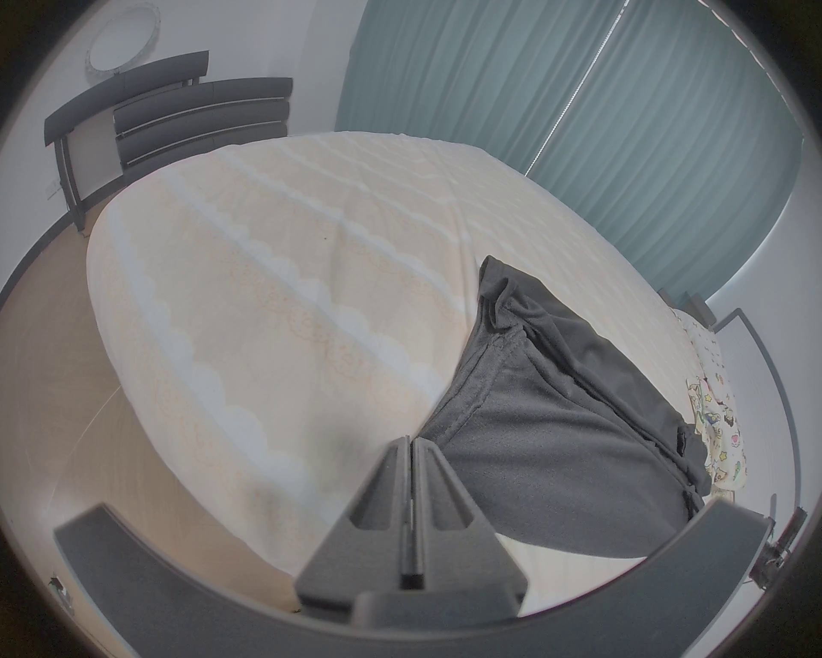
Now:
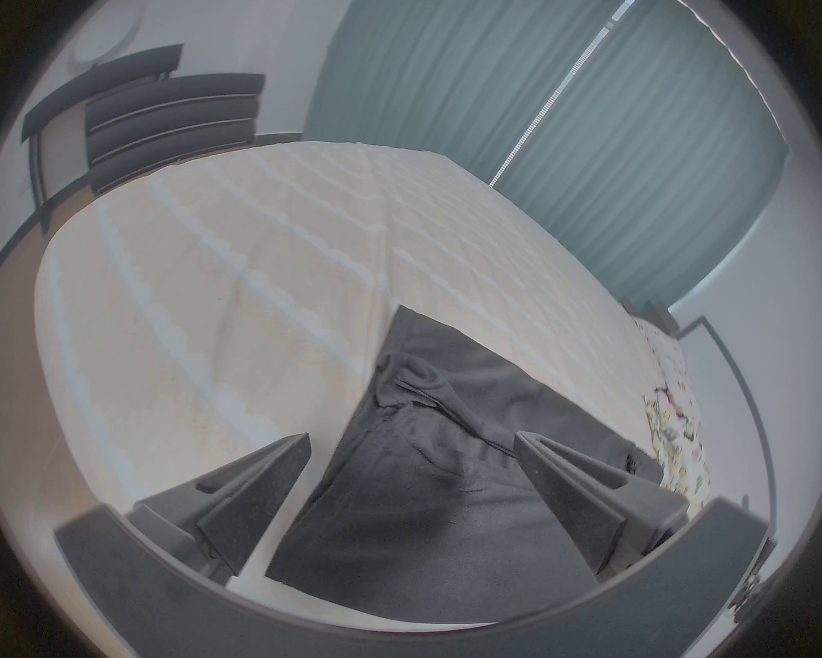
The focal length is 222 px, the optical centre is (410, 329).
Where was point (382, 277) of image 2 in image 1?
[463, 236]
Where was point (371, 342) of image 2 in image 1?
[468, 284]
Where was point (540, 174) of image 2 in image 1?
[572, 164]
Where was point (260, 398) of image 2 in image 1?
[382, 319]
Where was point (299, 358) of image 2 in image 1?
[412, 289]
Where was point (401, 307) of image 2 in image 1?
[489, 257]
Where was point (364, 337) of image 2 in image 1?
[461, 280]
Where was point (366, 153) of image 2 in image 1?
[412, 142]
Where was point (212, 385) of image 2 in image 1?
[330, 305]
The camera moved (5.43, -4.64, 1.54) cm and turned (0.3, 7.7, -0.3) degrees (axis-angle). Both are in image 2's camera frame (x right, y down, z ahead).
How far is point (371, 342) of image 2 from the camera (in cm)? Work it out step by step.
In image 1: (468, 284)
Lens distortion: small
Without the rotation = (468, 284) rotated by (-0.3, -7.7, 0.3) degrees = (437, 287)
Shift in x = 437 − 371 = 66 px
Pixels from centre = 437 − 410 = 27 px
Depth = (focal length × move right − pixels from centre × move ahead) / shift = (222 × 5.43 − 27 × 1.54) / 66 = (1205.46 − 41.58) / 66 = 1163.88 / 66 = 17.6 cm
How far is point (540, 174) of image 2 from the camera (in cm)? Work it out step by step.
In image 1: (572, 164)
Lens distortion: too large to triangulate
Estimated depth ≈ 109.6 cm
